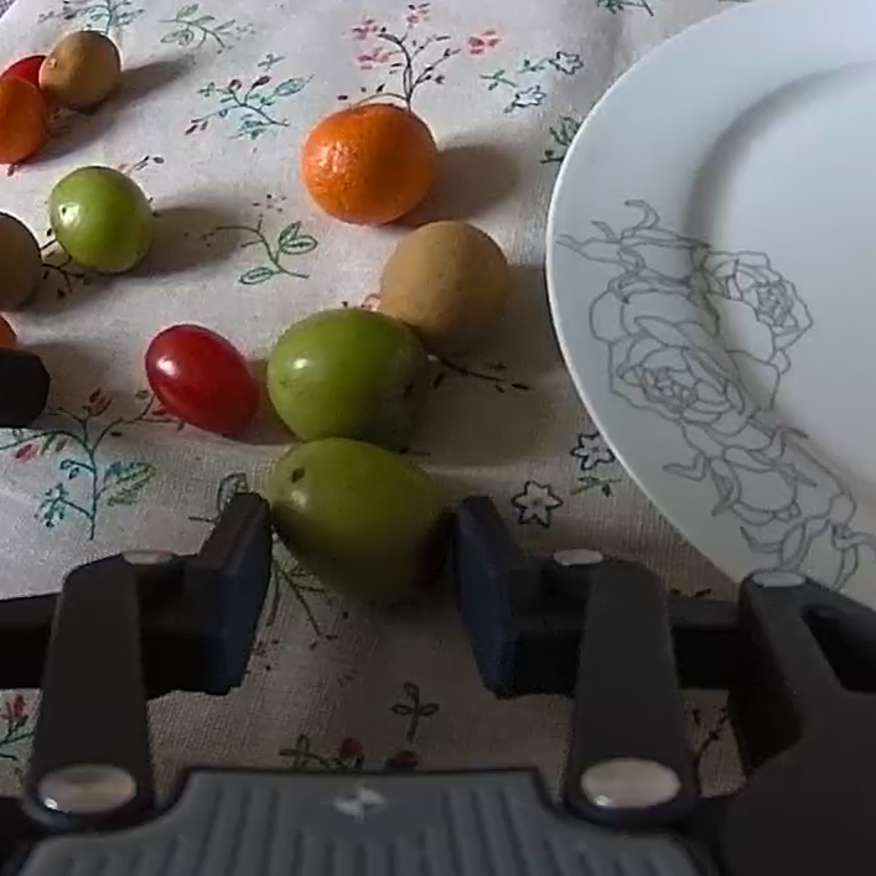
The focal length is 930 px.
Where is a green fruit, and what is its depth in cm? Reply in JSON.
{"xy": [356, 516], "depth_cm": 13.7}
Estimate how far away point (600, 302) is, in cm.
18.3
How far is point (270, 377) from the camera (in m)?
0.186
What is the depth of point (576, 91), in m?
0.248
